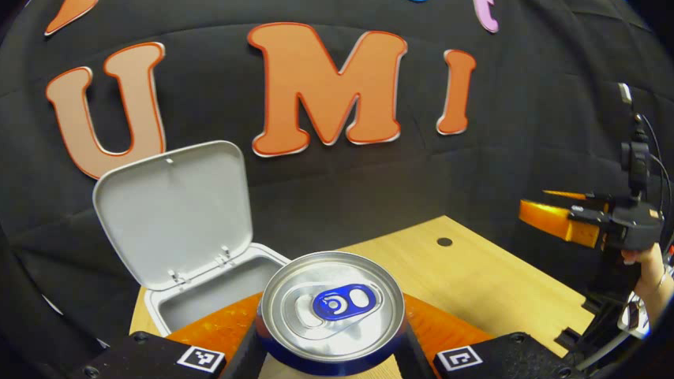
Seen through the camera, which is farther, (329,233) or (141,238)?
(329,233)

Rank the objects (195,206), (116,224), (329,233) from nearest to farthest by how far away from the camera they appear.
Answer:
(116,224), (195,206), (329,233)

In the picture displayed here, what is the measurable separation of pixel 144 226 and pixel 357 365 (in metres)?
0.31

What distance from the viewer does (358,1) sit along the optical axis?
43.8cm

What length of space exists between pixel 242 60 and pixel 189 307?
1.738 ft

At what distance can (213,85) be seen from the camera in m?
0.41

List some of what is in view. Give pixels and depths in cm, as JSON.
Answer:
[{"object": "open-lidded bin", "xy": [191, 243], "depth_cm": 32.6}]

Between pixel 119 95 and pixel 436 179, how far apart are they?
0.93 m

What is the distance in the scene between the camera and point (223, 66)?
407mm

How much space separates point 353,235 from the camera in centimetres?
81.6

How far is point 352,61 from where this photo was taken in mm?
501

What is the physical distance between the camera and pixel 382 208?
2.608 feet

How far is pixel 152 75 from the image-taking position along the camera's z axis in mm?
346

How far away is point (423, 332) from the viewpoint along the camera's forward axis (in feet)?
0.29

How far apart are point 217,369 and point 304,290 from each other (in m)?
0.06

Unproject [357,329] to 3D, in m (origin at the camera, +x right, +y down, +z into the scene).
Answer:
(0.009, 0.066, 0.090)

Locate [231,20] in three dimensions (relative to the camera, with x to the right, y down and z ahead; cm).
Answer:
(-20.5, -38.9, 36.8)

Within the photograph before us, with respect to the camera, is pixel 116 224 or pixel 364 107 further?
pixel 364 107
